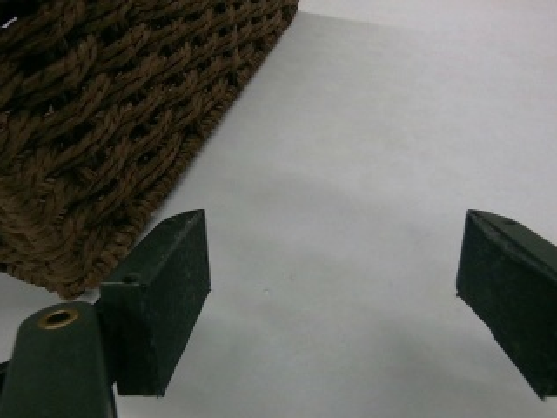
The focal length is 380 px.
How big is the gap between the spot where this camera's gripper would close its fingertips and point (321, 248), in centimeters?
3.6

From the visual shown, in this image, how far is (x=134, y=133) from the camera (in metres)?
0.138

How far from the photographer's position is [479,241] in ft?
0.281

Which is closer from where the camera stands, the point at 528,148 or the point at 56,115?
the point at 56,115

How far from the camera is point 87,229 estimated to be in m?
0.124

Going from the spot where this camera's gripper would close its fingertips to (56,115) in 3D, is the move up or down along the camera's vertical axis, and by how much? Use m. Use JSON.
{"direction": "up", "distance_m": 0.031}

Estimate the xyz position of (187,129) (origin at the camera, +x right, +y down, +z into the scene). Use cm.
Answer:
(-4.0, -3.5, 17.2)

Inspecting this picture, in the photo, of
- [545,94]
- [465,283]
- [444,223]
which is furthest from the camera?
[545,94]

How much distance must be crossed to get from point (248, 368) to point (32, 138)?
0.284 ft

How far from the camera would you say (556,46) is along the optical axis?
0.855ft

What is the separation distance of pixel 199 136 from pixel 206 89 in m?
0.023

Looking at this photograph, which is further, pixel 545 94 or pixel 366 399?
pixel 545 94

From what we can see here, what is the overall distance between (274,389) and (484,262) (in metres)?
0.070

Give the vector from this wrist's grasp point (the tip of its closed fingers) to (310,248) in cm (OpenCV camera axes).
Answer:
(-0.3, 0.9, 3.5)

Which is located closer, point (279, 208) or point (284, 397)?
point (284, 397)

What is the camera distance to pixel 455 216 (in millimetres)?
155

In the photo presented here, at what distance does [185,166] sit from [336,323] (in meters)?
0.093

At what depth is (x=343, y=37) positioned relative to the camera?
0.269 meters

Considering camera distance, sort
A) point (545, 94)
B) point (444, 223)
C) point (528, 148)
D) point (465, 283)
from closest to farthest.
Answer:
point (465, 283)
point (444, 223)
point (528, 148)
point (545, 94)

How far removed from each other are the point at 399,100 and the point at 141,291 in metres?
0.192

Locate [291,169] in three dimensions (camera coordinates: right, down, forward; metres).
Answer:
(0.006, -0.018, 0.177)

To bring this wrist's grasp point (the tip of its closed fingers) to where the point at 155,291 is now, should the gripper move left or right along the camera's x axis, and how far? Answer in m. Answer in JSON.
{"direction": "left", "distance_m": 0.038}

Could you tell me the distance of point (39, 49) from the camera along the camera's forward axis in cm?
9.2

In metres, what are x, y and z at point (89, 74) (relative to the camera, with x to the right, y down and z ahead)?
(-0.053, -0.038, 0.110)

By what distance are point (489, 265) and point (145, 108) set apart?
119 mm

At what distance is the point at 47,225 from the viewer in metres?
0.108

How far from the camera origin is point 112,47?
4.51 inches
